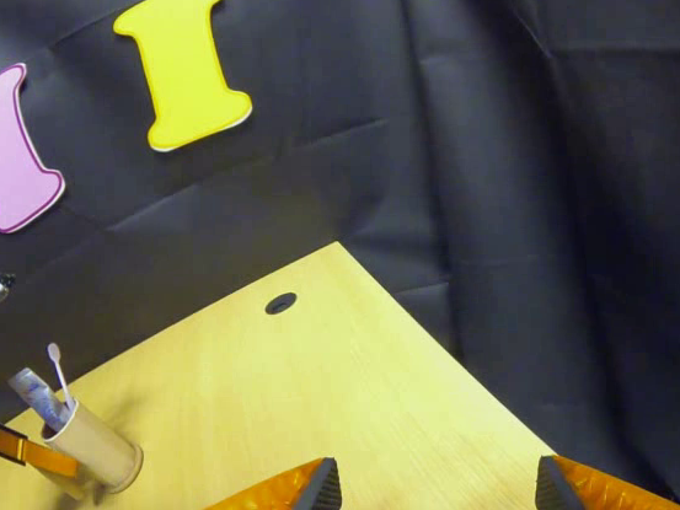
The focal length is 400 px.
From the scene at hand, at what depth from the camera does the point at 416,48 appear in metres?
0.542

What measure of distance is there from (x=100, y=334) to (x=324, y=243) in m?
0.484

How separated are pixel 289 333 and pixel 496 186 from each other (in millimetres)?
380

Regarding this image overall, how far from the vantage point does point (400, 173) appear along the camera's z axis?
68.2 centimetres

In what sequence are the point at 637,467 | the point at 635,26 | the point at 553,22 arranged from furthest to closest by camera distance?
the point at 637,467, the point at 553,22, the point at 635,26

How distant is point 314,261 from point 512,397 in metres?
0.495

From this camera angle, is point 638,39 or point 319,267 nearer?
point 638,39

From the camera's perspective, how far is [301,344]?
0.475 m

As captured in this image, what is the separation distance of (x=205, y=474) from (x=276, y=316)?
0.946ft

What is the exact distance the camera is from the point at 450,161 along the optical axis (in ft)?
1.919

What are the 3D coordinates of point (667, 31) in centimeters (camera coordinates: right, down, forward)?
(28.0, -26.1, 21.7)

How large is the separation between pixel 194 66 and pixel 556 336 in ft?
2.520

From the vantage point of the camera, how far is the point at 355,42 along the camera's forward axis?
569 mm

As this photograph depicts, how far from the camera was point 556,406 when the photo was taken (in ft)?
2.054

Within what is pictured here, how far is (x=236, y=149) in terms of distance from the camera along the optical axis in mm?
606

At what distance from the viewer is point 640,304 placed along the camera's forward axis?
39.2 centimetres

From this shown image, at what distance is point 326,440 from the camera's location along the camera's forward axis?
1.027 ft

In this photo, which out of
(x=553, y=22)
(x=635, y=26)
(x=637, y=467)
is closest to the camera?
(x=635, y=26)

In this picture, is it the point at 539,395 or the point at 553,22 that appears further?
the point at 539,395

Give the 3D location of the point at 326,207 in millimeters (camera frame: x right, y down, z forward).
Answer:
(-26, -96, 700)

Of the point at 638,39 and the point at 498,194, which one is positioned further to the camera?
the point at 498,194

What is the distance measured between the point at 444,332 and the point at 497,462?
0.563 meters

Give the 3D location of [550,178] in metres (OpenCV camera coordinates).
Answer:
(0.283, -0.128, 0.483)
